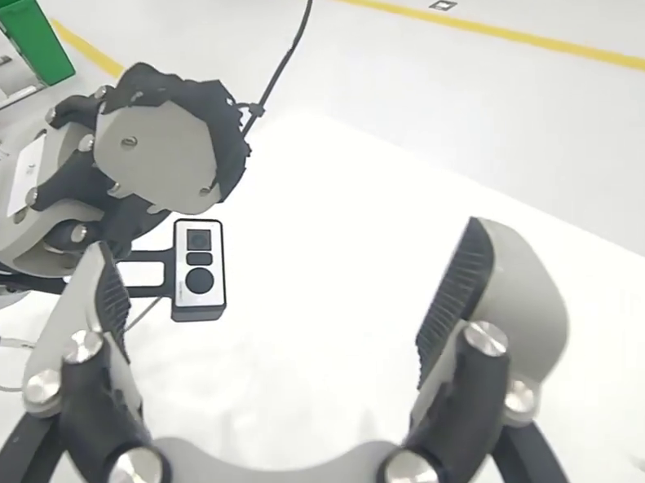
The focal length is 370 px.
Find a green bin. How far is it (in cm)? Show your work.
Position in the image: (15, 10)
Opposite edges: (15, 46), (47, 21)
Apparent size = √((47 − 15)² + (46 − 21)²) = 41 px
True size ≈ 22.7 cm
Depth = focal length × true size ÷ apparent size = 370 × 22.7 ÷ 41 = 204.9 cm
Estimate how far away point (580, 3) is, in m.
1.93
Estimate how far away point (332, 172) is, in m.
0.49
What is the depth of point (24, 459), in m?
0.07
